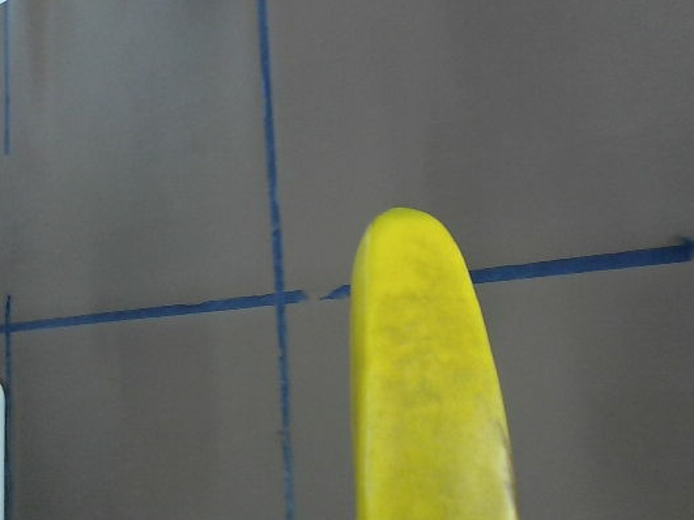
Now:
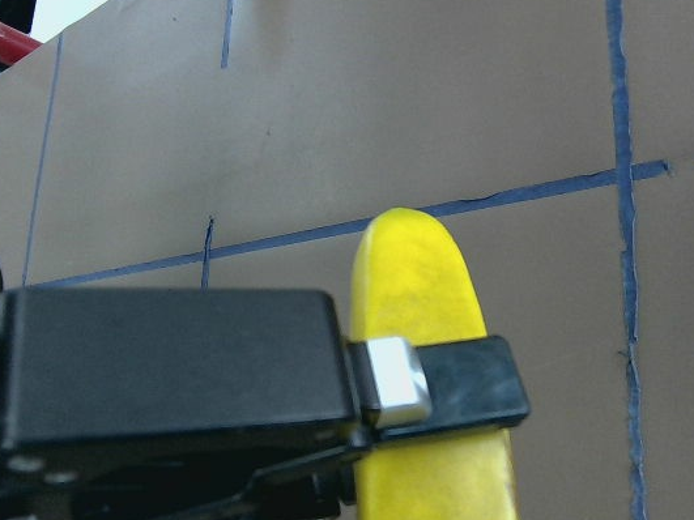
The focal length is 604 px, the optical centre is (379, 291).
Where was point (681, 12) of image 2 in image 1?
[311, 175]
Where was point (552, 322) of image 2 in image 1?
[240, 406]
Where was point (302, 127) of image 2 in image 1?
[71, 223]
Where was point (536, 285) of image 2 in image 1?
[231, 378]
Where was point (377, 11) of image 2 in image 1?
[119, 127]
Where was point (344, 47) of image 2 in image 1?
[97, 155]
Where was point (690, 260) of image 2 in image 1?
[316, 368]
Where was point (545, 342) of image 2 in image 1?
[237, 422]
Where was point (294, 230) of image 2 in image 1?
[71, 315]
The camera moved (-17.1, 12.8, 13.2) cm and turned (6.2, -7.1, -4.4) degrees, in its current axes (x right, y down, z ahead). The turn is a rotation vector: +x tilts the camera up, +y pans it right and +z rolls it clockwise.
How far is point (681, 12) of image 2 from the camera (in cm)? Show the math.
Same point in image 1: (311, 175)
Lens distortion: small
Corrected for the turn = (311, 175) rotated by (-6.2, 7.1, 4.4) degrees = (393, 240)
Shift in x = 393 - 681 = -288 px
Pixels from centre = 393 - 379 = 14 px
Depth = (focal length * move right - pixels from centre * move ahead) / shift = (604 * (-17.1) - 14 * 13.2) / (-288) = (-10328.4 - 184.8) / (-288) = -10513.2 / (-288) = 36.5 cm
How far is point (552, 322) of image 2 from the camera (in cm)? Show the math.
Same point in image 1: (240, 406)
Lens distortion: small
Corrected for the turn = (240, 406) rotated by (-6.2, 7.1, 4.4) degrees = (304, 464)
Shift in x = 304 - 552 = -248 px
Pixels from centre = 304 - 379 = -75 px
Depth = (focal length * move right - pixels from centre * move ahead) / shift = (604 * (-17.1) - (-75) * 13.2) / (-248) = (-10328.4 - (-990)) / (-248) = -9338.4 / (-248) = 37.7 cm
